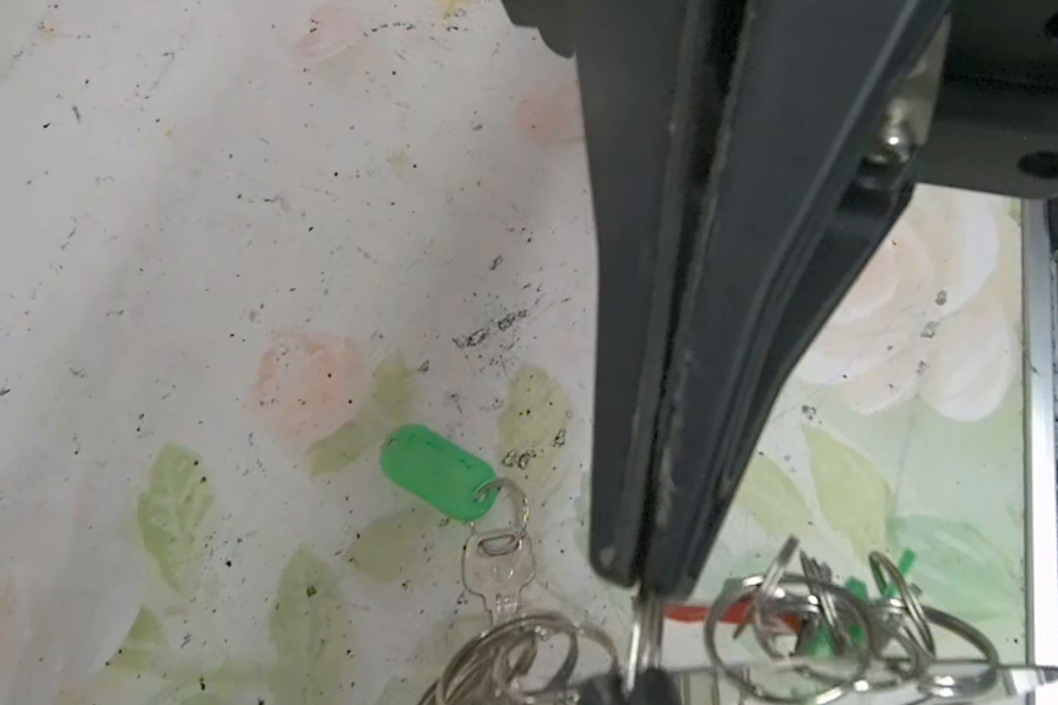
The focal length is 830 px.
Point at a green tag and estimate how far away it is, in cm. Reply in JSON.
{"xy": [427, 462], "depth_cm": 31.9}
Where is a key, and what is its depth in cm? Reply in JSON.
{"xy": [500, 565], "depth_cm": 30.1}
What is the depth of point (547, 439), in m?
0.32
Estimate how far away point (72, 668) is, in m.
0.29
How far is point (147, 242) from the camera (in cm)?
37.0
